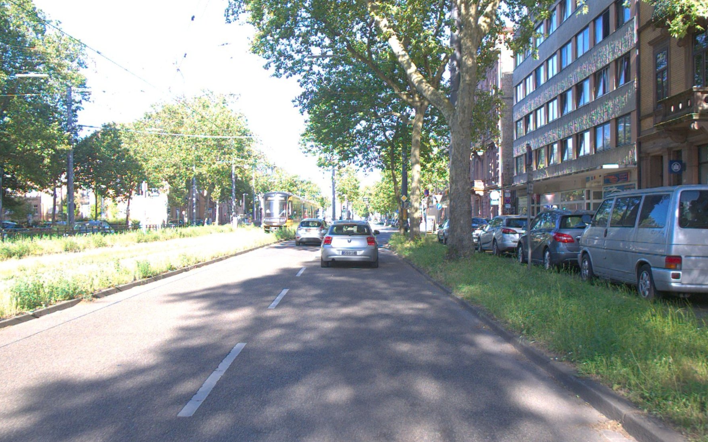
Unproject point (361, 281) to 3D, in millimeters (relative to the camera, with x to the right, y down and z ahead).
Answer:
(175, 1419, 15896)

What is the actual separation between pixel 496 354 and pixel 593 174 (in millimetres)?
28960

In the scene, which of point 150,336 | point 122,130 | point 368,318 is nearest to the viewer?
point 150,336

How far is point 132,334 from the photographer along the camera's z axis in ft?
27.7

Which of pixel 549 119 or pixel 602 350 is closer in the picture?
pixel 602 350

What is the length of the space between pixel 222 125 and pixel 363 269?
149ft

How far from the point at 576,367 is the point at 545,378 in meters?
0.33

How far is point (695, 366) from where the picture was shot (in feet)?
18.1

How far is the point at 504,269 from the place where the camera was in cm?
1461

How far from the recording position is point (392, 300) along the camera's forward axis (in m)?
12.3

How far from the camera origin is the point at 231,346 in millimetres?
7783

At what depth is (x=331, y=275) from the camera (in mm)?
17711

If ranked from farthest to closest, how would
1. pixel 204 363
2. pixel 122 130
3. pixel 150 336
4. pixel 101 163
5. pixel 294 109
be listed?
pixel 122 130, pixel 101 163, pixel 294 109, pixel 150 336, pixel 204 363

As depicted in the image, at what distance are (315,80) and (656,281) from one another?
30112mm

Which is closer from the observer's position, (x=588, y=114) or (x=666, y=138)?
(x=666, y=138)

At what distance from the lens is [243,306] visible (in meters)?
11.3

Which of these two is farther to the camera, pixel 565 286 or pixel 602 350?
pixel 565 286

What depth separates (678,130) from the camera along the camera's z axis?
25.0m

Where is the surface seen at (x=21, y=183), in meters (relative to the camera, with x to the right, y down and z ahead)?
(-27.14, -2.89, 53.11)

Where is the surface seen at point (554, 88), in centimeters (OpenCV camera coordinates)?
(1305, -827, 4204)

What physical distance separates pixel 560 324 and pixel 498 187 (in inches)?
2050

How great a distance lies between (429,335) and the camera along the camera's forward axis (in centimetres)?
873

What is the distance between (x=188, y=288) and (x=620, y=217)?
29.3 ft
